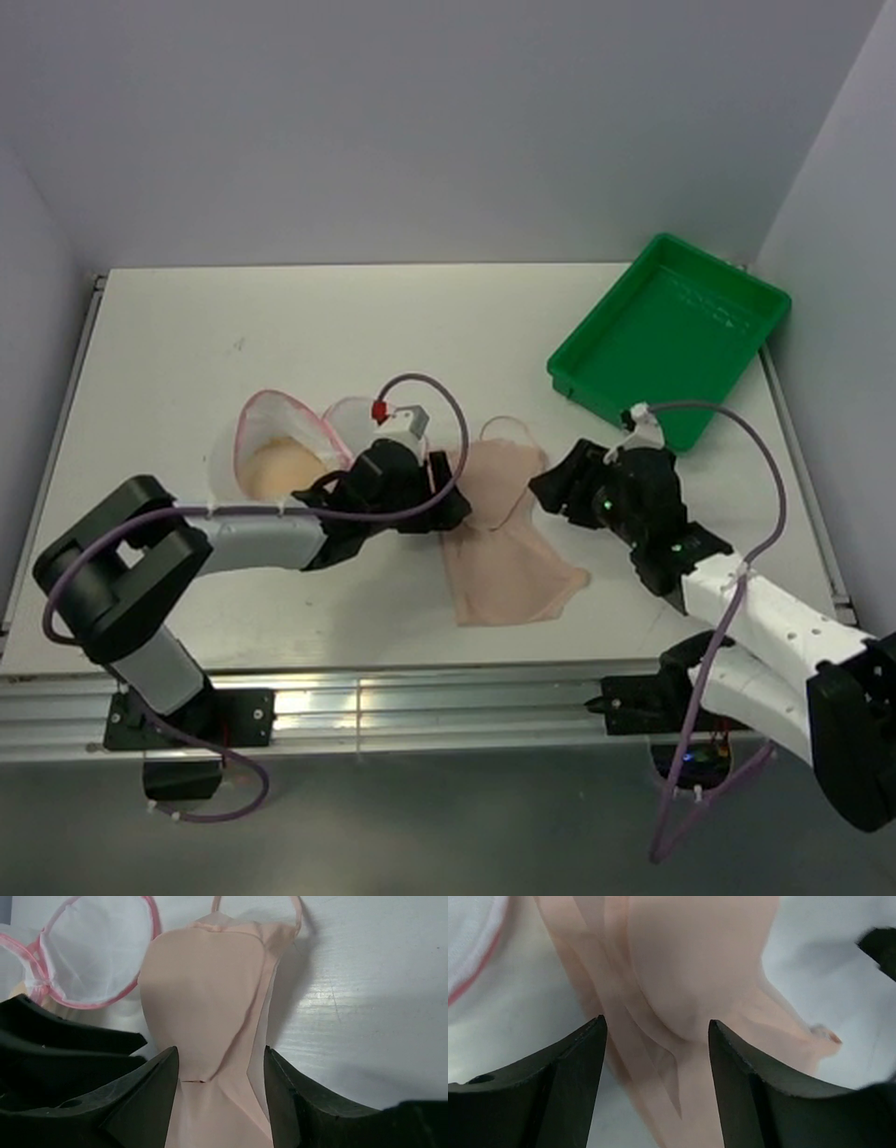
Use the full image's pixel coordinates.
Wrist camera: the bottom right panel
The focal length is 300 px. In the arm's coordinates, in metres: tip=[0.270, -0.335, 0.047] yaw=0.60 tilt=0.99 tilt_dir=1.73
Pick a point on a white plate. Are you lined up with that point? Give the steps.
White plate: pixel (461, 897)
Spot straight below the gripper: (629, 1017)
Error right in the image: about -0.082 m
Error up in the image: about 0.057 m
Image right, in the arm's axes = (cos(yaw), sin(yaw)) = (cos(0.60), sin(0.60)) = (0.825, 0.565)
Image up, in the arm's axes = (-sin(yaw), cos(yaw)) = (-0.565, 0.825)
Move = error right * image right + error up * image up = -0.082 * (0.825, 0.565) + 0.057 * (-0.565, 0.825) = (-0.100, 0.001) m
Target = tip + move = (0.270, -0.335) + (-0.100, 0.001) = (0.170, -0.334) m
Length of the move = sqrt((-0.100)^2 + 0.001^2) = 0.100 m
Lined up (within 0.02 m)? 0.100 >= 0.02, so no
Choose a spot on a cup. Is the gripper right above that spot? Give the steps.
Cup: pixel (700, 919)
Spot straight below the gripper: (629, 1017)
Error right in the image: about 0.045 m
Error up in the image: about 0.062 m
Image right, in the arm's axes = (cos(yaw), sin(yaw)) = (cos(0.60), sin(0.60)) = (0.825, 0.565)
Image up, in the arm's axes = (-sin(yaw), cos(yaw)) = (-0.565, 0.825)
Move = error right * image right + error up * image up = 0.045 * (0.825, 0.565) + 0.062 * (-0.565, 0.825) = (0.002, 0.077) m
Target = tip + move = (0.270, -0.335) + (0.002, 0.077) = (0.272, -0.258) m
Length of the move = sqrt(0.002^2 + 0.077^2) = 0.077 m
Lined up (within 0.02 m)? 0.077 >= 0.02, so no
